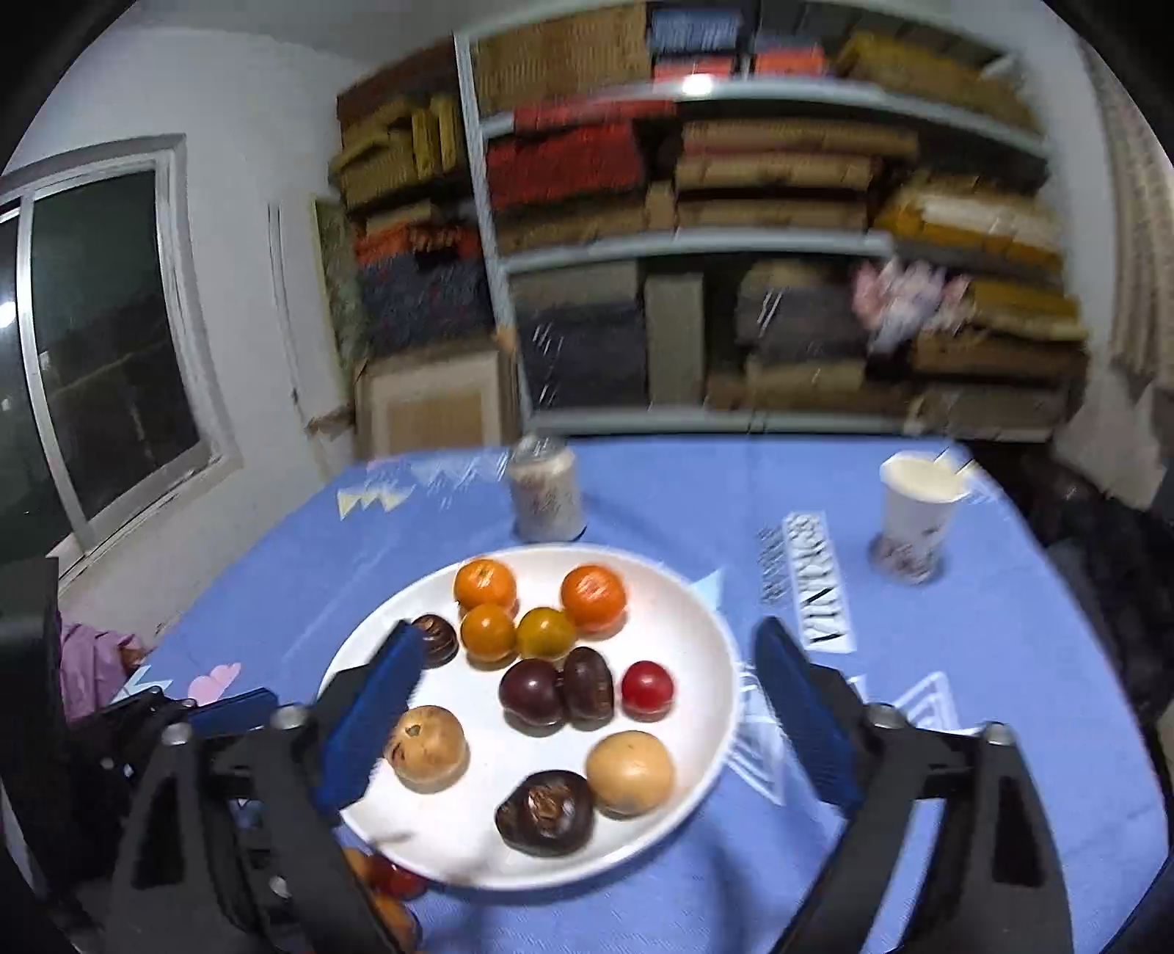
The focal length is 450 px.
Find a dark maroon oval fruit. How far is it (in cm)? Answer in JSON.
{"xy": [527, 693], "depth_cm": 22.8}
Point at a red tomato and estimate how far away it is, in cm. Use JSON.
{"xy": [646, 690], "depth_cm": 23.0}
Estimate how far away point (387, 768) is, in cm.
21.3
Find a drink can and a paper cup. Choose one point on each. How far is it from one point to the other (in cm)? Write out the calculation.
Drink can: at (544, 485), depth ≈ 38.9 cm
Paper cup: at (923, 488), depth ≈ 26.5 cm
Offset across the image ≈ 28.4 cm
Depth offset = 38.9 − 26.5 = 12.4 cm
Straight-line distance = √(offset across the image² + depth offset²) = √(28.4² + 12.4²) = 31.0 cm
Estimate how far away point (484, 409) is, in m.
1.355
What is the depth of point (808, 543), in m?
0.364
